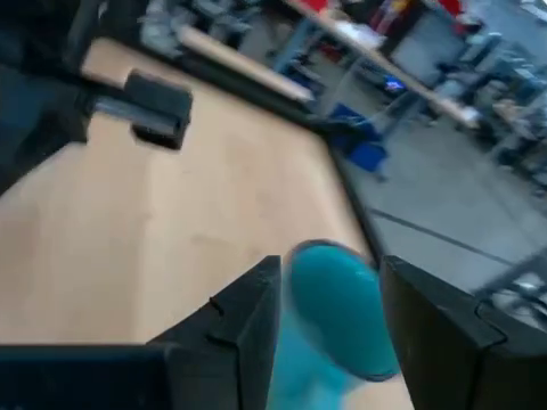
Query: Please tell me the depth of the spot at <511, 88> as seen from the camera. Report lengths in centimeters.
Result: approx. 462.4 centimeters
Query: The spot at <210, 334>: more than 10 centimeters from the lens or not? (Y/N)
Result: N
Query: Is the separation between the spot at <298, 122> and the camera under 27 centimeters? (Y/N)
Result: N
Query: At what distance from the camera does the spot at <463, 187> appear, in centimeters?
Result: approx. 399.8 centimeters
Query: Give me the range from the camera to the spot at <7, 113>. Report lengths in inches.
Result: approx. 7.0 inches
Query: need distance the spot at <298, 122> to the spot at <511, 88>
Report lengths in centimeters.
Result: approx. 520.0 centimeters
